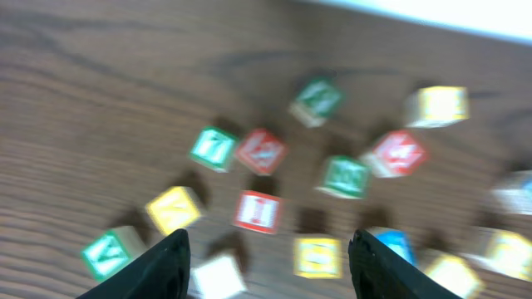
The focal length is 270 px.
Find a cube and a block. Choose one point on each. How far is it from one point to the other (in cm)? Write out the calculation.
Cube: pixel (115, 249), depth: about 21.0 cm
Block: pixel (258, 216), depth: about 21.8 cm
Offset across the image: about 11.5 cm
Depth offset = 21.8 - 21.0 = 0.8 cm
Straight-line distance = sqrt(offset across the image^2 + depth offset^2) = sqrt(11.5^2 + 0.8^2) = 11.5 cm
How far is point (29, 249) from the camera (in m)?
0.237
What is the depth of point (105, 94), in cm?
26.5
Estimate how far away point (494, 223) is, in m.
0.253
